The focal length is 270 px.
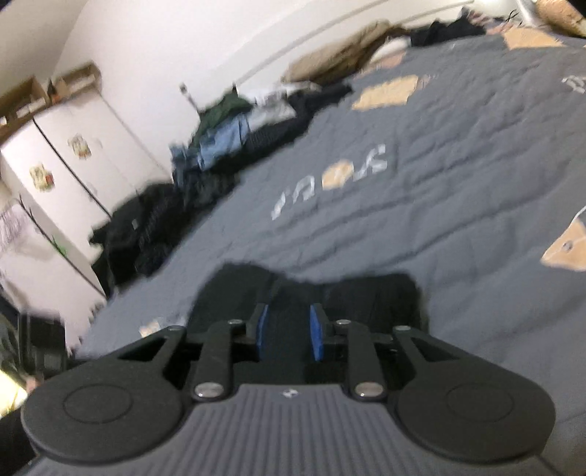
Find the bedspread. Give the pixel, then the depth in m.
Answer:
[439,201], 0.245 m

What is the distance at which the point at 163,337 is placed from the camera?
0.08 meters

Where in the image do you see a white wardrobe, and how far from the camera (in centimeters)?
(66, 164), 158.2 centimeters

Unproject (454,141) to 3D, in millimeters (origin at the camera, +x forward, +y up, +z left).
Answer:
(292, 139, -217)

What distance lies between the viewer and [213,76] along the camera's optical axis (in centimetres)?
162.3

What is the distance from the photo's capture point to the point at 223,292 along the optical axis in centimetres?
28.8

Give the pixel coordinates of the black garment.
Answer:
[366, 297]

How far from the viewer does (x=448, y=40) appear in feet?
2.35

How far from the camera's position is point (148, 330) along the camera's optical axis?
0.42 meters

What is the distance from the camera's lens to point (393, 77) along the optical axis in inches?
27.38

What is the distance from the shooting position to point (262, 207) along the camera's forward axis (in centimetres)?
50.3

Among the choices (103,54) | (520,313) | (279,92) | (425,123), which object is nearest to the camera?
(520,313)

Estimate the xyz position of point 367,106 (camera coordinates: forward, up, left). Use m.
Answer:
(0.618, 0.363, -0.201)

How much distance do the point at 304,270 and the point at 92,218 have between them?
7.047 ft

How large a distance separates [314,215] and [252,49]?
1.63 m

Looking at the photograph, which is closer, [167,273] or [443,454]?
[443,454]

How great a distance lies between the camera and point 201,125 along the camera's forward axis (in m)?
0.99

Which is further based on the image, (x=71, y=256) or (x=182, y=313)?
(x=71, y=256)

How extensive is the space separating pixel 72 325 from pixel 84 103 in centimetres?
203.2

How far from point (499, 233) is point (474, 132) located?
0.18 metres
